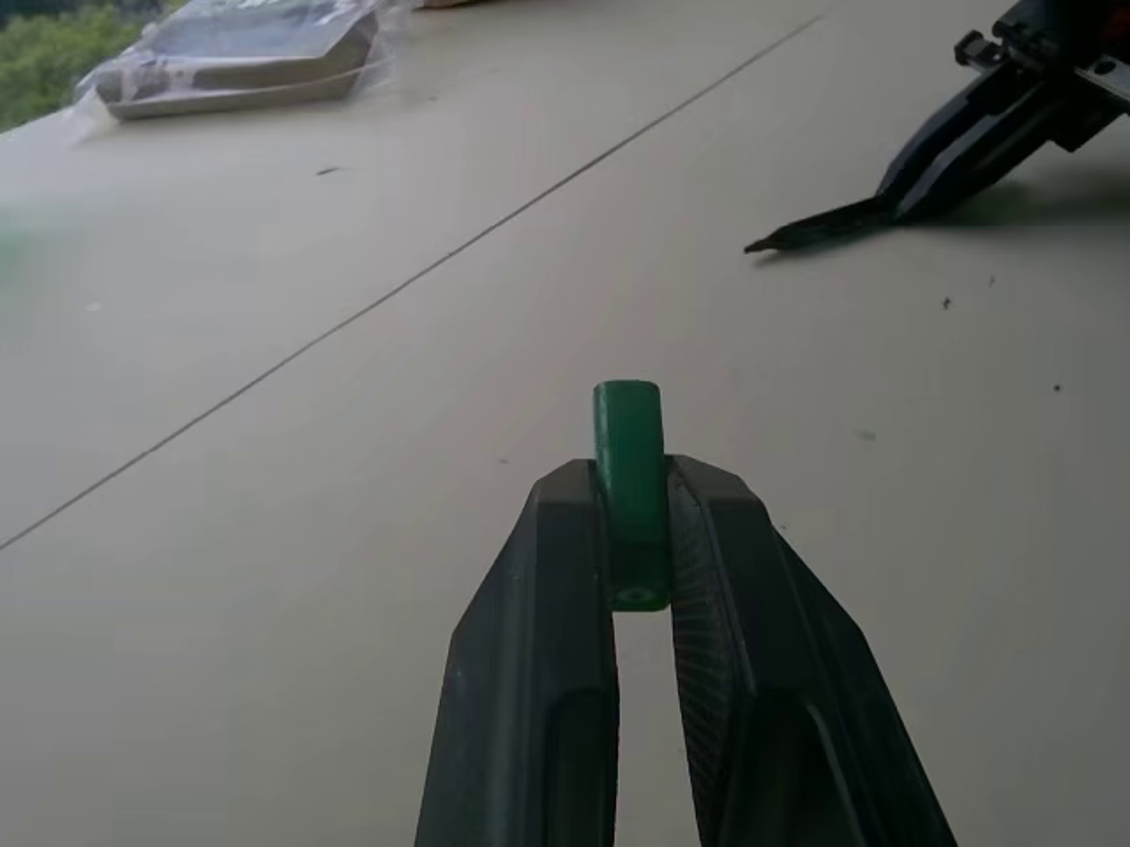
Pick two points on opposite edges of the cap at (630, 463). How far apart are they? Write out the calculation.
Real size ~ 3.3 cm
Opposite edges: (626, 379), (638, 612)
Size in the image = sqrt((638 - 626)**2 + (612 - 379)**2) = 233 px
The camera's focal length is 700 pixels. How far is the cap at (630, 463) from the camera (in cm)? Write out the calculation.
Distance from the camera = focal length * real size / size in the image = 700 * 3.3 / 233 = 9.9 cm
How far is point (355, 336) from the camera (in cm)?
27.4
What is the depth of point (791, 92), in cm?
37.5
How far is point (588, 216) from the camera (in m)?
0.31
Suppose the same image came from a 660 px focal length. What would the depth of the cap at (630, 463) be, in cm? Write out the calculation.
Distance from the camera = focal length * real size / size in the image = 660 * 3.3 / 233 = 9.3 cm
